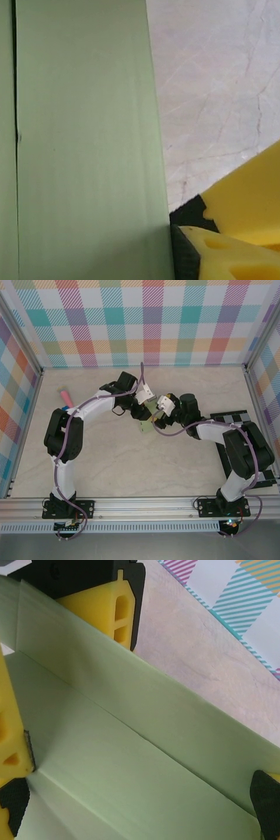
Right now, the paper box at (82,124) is 0.03 m from the gripper tips.
